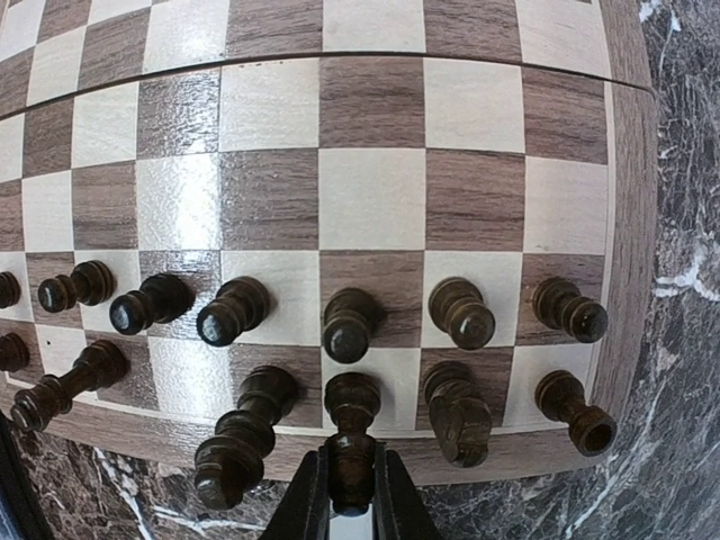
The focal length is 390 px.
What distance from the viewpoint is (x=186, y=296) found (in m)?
0.12

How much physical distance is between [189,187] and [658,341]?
201 mm

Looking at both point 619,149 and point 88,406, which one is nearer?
point 619,149

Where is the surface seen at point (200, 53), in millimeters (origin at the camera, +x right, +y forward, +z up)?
(-47, 103, 69)

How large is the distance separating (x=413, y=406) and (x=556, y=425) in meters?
0.06

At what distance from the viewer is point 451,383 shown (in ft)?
0.33

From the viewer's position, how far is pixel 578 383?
10.8 cm

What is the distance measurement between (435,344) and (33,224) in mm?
156

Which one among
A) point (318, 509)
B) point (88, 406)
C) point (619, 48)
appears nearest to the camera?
point (318, 509)

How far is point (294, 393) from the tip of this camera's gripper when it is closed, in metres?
0.03

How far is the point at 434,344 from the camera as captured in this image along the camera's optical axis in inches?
4.51

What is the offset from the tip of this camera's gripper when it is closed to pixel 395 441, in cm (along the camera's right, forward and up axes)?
(1.5, 2.7, -0.5)

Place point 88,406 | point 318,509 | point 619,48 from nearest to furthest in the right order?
point 318,509
point 619,48
point 88,406

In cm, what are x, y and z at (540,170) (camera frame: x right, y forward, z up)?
(5.7, 10.4, 3.0)

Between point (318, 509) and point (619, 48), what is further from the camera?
point (619, 48)

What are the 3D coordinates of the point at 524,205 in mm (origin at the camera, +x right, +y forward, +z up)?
(52, 106, 20)

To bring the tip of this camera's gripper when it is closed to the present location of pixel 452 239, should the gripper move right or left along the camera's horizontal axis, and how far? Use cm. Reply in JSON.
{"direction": "right", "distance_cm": 2.9}

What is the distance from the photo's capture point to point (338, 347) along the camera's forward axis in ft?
0.29

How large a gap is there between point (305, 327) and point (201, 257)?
3.9 centimetres

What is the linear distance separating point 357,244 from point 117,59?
10.7 cm

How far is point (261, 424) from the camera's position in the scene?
8.9 cm

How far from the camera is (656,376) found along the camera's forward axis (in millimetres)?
138

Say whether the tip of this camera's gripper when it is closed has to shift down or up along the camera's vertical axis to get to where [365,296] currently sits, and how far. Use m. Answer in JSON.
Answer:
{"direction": "up", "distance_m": 0.045}

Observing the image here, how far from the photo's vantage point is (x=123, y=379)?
0.12 meters

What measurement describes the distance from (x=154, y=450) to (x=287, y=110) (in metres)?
0.13

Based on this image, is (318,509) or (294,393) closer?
(318,509)

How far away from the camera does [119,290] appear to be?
0.12 meters
